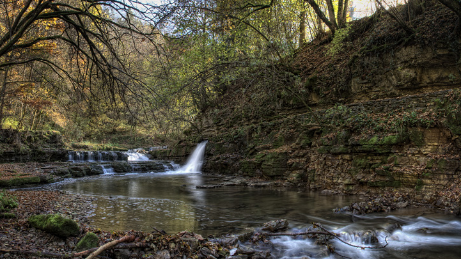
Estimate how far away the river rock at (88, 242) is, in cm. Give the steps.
Endpoints: (74, 248), (99, 240)
Actual size ≈ 38.6 cm
Apparent size = √((99 − 74)² + (248 − 240)²) = 26 px
Focal length ≈ 280 px
Distance from the camera = focal length × actual size / apparent size = 280 × 38.6 / 26 = 415.7 cm
